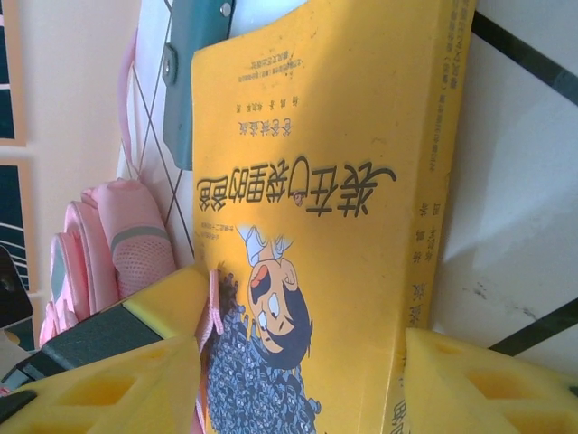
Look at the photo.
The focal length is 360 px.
1. If my eyes are on the grey reflective strip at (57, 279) and I'm where the camera is, should I glance right or left to spot the yellow book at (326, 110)?
Right
2. A rangefinder aimed at the yellow book accidentally measured the grey reflective strip instead. Is the resulting reading for the yellow book too low or too high?
Too high
3. Is the list [the grey reflective strip, the yellow book] already sorted by image x from largest to smallest, with x growing rightward?
No
4. Does `assert z(the grey reflective strip) >= z(the yellow book)` pass, with z the distance along the camera's optical axis?
Yes
